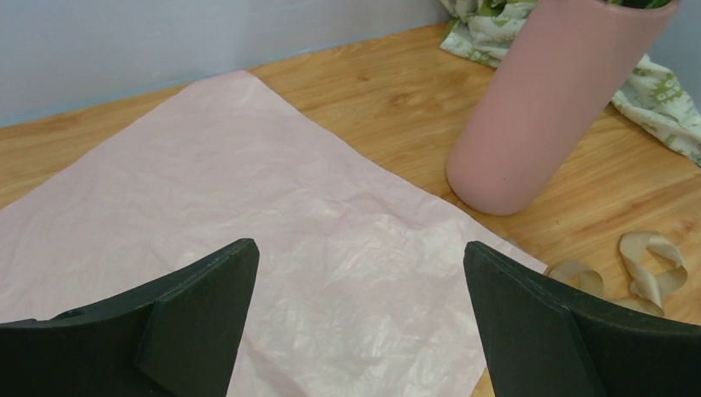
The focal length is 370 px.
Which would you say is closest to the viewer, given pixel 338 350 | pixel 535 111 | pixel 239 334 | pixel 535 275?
pixel 535 275

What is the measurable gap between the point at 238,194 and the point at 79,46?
278 mm

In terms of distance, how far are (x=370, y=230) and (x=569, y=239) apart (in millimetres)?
258

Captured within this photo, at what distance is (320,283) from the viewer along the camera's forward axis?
42.1cm

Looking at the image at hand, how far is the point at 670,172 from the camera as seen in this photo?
20.86 inches

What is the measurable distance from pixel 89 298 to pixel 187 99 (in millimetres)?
298

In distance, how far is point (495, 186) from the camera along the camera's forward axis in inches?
16.81

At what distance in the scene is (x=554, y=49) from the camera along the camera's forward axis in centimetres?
29.4

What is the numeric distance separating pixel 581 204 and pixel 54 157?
2.330ft

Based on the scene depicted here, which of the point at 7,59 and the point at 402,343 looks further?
the point at 7,59

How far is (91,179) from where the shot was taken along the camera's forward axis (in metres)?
0.47

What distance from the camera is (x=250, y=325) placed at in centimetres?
39.4

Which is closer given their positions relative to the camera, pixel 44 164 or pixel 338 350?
pixel 338 350

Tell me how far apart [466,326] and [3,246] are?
0.53m

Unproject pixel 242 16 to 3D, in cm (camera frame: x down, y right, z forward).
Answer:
(-25.9, -15.4, 52.8)

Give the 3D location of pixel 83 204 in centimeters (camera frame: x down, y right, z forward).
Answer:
(0.7, -32.9, 45.7)

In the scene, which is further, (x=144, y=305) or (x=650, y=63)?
(x=650, y=63)

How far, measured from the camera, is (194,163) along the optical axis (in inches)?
19.49

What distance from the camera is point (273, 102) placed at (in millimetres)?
553

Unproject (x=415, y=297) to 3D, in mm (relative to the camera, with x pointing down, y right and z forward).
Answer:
(112, 74, 418)

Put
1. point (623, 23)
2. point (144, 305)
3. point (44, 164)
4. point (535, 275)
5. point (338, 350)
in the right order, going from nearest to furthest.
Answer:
point (144, 305)
point (535, 275)
point (623, 23)
point (338, 350)
point (44, 164)

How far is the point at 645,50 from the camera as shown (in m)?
0.28

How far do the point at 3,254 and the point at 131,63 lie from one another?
11.12 inches
